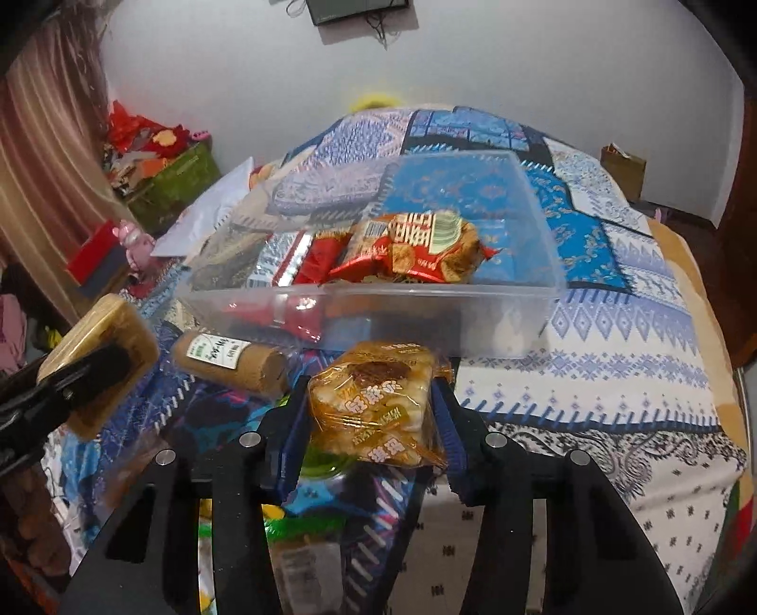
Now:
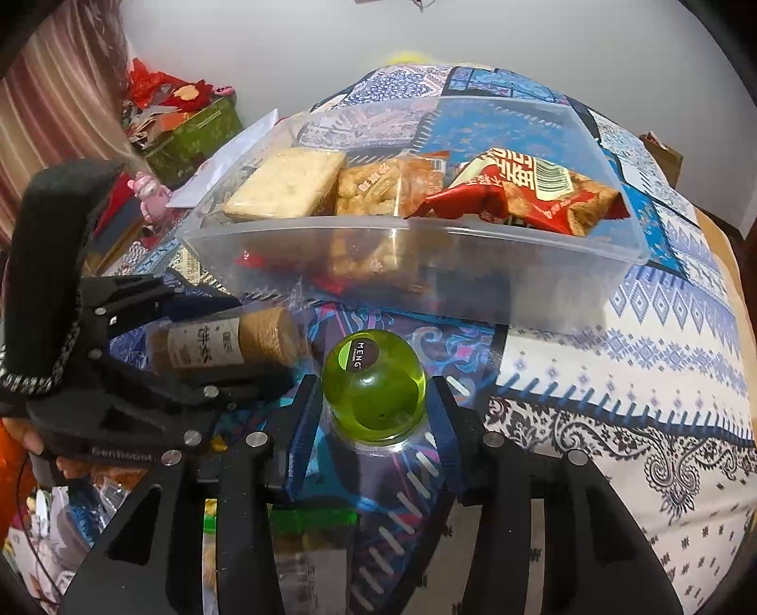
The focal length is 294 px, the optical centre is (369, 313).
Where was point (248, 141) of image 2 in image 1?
[225, 190]
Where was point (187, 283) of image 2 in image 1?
[184, 335]
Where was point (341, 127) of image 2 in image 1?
[312, 182]
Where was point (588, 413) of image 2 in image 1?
[532, 423]
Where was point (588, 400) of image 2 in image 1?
[531, 413]
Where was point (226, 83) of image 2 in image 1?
[203, 127]
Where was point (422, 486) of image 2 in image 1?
[396, 491]
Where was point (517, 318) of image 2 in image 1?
[467, 351]
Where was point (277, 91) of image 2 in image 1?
[251, 135]
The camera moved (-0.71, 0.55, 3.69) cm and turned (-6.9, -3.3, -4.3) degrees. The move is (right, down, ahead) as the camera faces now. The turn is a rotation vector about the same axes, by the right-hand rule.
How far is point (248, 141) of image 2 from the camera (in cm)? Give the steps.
In image 1: (225, 190)
Lens distortion: too large to triangulate
Depth: about 72.5 cm
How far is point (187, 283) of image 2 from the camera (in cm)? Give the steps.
In image 1: (184, 335)
Lens distortion: too large to triangulate
Depth: about 25.8 cm
